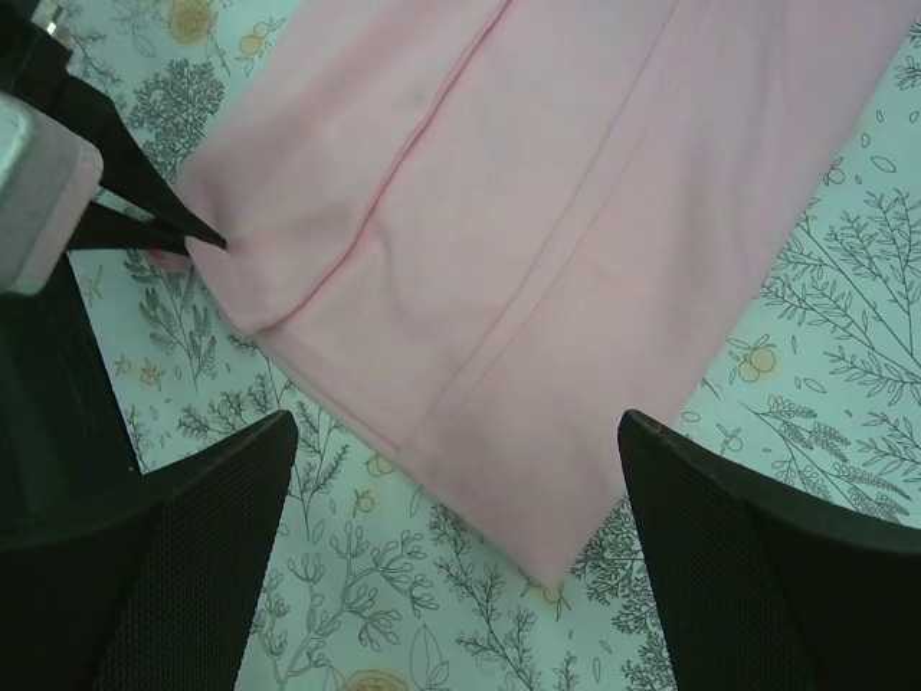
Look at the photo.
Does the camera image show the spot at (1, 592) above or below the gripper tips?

below

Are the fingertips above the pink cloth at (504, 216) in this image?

no

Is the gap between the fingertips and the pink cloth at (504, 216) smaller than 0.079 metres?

no

